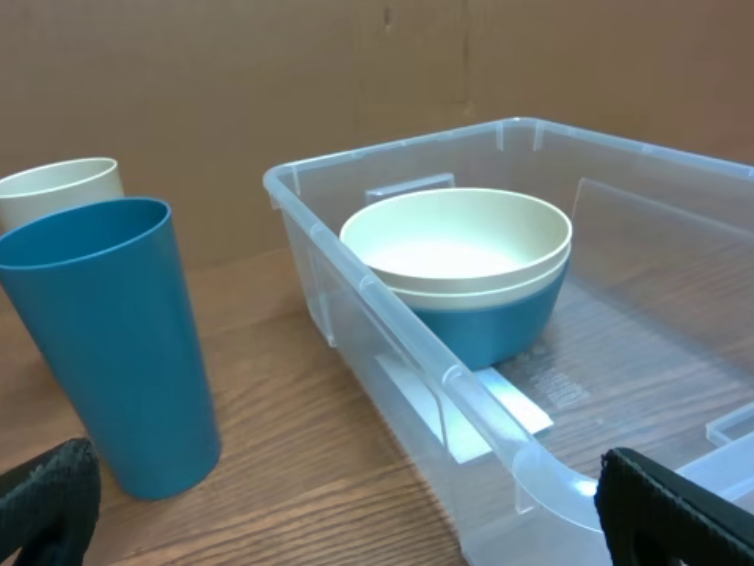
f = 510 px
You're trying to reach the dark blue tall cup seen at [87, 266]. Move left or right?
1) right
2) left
2)
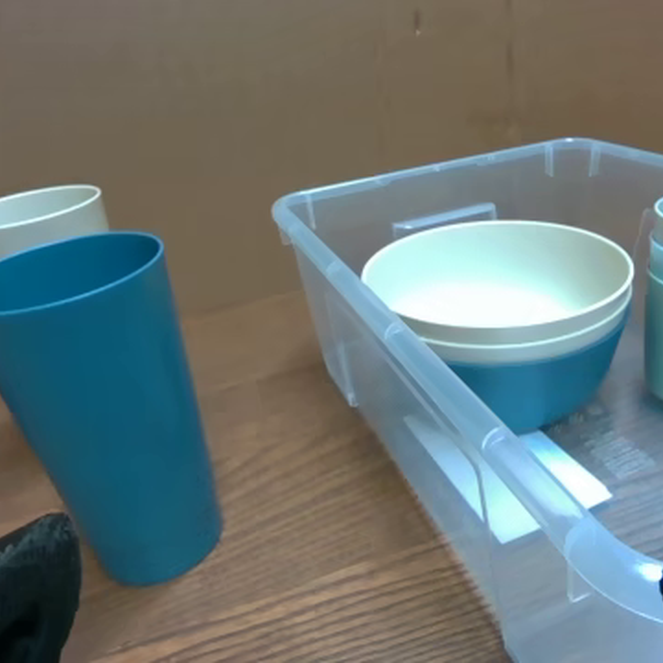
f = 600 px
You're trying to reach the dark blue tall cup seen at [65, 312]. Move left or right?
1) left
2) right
1)
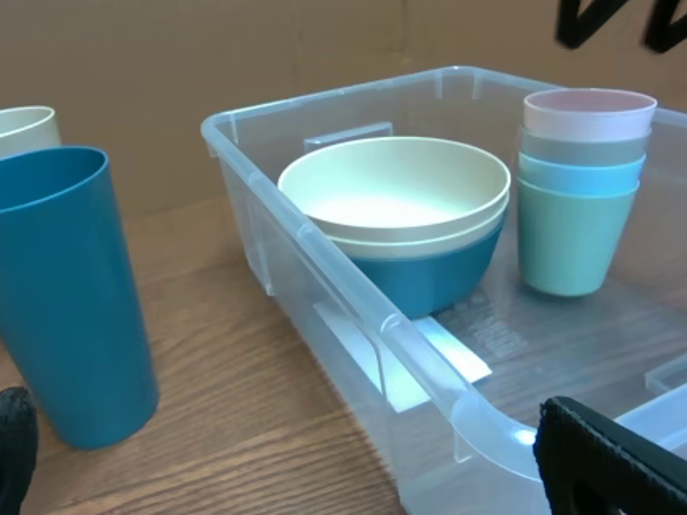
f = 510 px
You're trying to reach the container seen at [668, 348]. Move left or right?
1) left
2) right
2)
